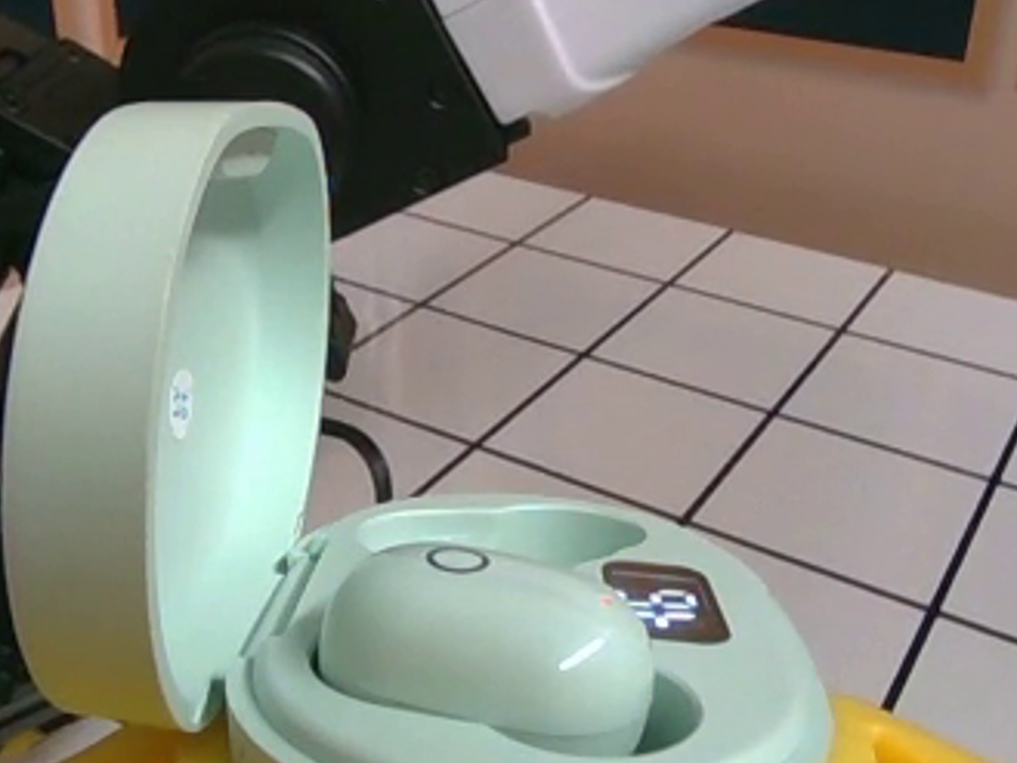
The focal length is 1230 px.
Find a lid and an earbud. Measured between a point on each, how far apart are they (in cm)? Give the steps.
Lid: pixel (162, 341), depth ≈ 6.2 cm
Earbud: pixel (511, 647), depth ≈ 7.1 cm
Difference in the image plane ≈ 2.5 cm
Depth difference = 7.1 − 6.2 = 0.9 cm
Straight-line distance = √(difference in the image plane² + depth difference²) = √(2.5² + 0.9²) = 2.7 cm
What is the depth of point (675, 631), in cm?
8.5
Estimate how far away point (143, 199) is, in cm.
6.5
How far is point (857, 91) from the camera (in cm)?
75.0
